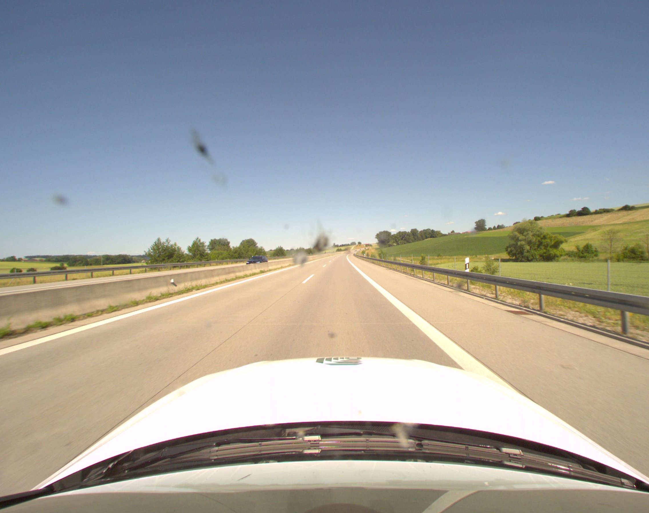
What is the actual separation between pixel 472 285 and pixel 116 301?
13428 mm

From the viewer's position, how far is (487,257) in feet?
142

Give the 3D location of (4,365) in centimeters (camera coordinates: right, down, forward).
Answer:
(-452, 152, 416)

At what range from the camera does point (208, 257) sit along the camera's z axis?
167 feet

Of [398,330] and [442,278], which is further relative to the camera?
[442,278]

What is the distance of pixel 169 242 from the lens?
1606 inches

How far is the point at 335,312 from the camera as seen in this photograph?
719 cm

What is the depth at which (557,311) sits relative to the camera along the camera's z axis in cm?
656

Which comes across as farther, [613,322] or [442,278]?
[442,278]

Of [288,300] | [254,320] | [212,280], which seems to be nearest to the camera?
[254,320]

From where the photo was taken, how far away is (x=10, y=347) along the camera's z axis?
498cm

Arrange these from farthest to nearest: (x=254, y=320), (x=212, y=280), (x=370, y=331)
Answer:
(x=212, y=280), (x=254, y=320), (x=370, y=331)

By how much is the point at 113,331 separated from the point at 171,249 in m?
38.7

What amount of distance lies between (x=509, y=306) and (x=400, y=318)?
3725mm

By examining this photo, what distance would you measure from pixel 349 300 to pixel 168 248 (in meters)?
37.8

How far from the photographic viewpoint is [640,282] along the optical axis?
44986 millimetres

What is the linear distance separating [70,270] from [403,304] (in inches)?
946

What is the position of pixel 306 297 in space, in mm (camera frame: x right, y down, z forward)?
(-622, 1417, 9734)

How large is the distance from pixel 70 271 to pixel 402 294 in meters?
23.5

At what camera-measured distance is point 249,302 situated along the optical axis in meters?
8.92

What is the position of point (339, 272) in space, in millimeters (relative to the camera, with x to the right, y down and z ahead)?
(1260, 1255, 22875)

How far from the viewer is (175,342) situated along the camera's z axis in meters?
5.02

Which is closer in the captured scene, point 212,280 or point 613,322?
point 613,322
